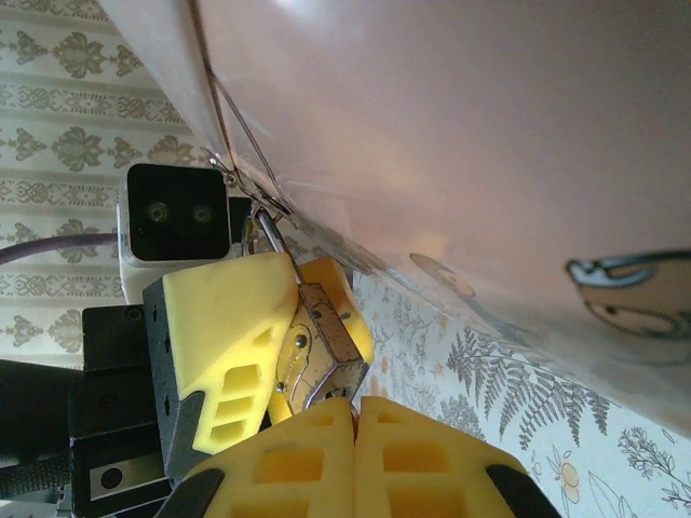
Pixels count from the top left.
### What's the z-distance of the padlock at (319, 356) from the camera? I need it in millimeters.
The padlock at (319, 356) sits about 98 millimeters away.

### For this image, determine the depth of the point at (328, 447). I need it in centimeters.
The depth is 7.0 centimeters.

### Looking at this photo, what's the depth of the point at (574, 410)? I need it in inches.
The camera is 8.0 inches from the point at (574, 410).

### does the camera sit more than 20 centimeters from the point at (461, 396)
Yep.

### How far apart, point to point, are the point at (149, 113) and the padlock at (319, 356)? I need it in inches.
Around 27.3 inches.

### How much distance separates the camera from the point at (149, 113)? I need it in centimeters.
66.4 centimeters or so.

